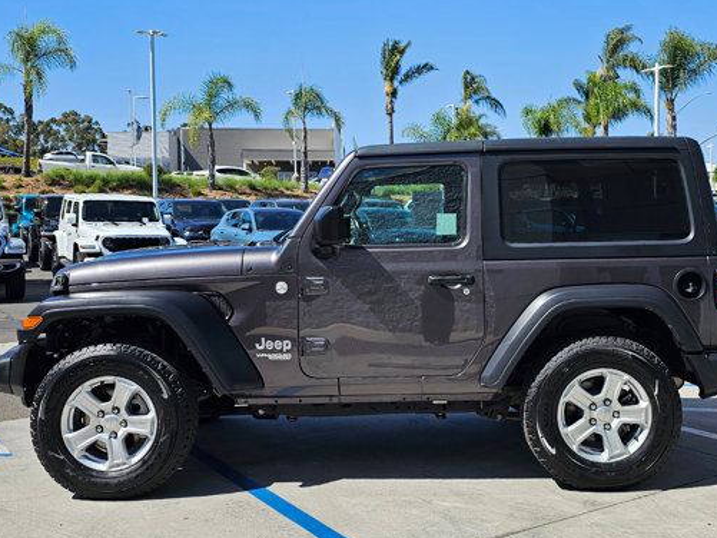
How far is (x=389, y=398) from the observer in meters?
4.65

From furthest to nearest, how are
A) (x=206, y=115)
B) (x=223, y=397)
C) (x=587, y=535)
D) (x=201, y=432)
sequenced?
(x=206, y=115), (x=201, y=432), (x=223, y=397), (x=587, y=535)

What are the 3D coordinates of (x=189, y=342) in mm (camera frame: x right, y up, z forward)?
(-898, -391, 4468)

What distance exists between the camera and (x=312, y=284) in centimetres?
457

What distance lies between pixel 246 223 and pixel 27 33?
75.3ft

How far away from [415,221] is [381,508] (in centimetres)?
156

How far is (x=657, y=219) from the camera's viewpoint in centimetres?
470

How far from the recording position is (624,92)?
39321 mm

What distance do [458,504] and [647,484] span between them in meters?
1.14

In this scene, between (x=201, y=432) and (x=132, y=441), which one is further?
(x=201, y=432)

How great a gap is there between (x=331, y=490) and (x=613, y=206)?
2.26 meters

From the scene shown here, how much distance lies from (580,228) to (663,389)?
38.8 inches

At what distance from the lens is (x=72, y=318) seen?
4.64m

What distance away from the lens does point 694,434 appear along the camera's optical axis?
228 inches

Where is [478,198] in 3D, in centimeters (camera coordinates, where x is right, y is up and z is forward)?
(67, 40, 464)

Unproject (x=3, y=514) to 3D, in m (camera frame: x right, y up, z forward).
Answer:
(-1.85, -1.28, 4.42)

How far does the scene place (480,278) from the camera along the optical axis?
15.0 feet

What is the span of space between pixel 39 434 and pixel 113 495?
20.5 inches

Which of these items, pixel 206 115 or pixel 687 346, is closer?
pixel 687 346

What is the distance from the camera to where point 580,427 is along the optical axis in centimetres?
457

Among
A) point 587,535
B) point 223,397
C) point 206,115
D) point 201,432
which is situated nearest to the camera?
point 587,535

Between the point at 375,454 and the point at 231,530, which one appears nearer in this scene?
the point at 231,530

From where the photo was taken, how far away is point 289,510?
14.5ft
